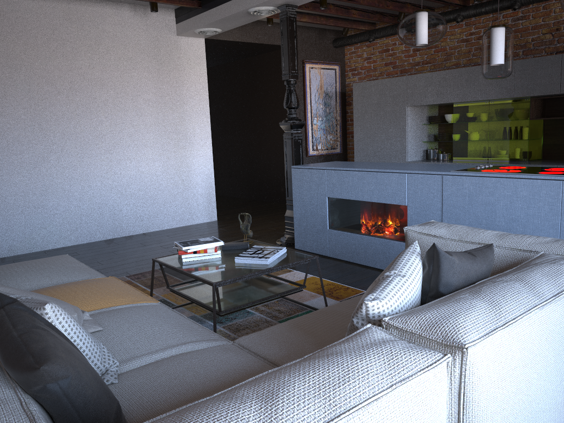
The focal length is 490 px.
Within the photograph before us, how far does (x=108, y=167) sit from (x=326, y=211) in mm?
2826

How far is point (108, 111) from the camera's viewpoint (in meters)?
5.69

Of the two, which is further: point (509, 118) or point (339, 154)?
point (339, 154)

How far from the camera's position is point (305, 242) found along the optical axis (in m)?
4.75

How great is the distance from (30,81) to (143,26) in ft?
4.88

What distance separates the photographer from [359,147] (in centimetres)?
708

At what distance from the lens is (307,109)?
7520mm

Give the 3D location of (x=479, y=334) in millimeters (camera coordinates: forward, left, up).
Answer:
(1256, -508, -308)

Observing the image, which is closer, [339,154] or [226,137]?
[339,154]

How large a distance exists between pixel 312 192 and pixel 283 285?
159 cm

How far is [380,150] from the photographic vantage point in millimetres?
6788

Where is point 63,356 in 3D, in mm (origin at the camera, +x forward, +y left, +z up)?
(1163, 521, -338)

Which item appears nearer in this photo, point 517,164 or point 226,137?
point 517,164

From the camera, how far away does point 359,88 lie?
693cm

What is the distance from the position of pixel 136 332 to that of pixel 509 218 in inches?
94.6

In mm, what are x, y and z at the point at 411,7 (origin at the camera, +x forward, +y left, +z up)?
(6298, -1666, 2665)

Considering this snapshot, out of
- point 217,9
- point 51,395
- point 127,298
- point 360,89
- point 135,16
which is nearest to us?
point 51,395

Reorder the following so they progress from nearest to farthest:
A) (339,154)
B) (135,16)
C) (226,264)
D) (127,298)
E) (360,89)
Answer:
1. (127,298)
2. (226,264)
3. (135,16)
4. (360,89)
5. (339,154)

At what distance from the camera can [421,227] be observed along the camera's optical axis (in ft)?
8.40

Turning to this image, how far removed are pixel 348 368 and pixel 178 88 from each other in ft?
18.6

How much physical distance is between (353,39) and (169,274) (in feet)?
16.3

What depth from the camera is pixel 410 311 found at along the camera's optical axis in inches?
56.8

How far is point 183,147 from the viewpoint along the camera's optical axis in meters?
6.34
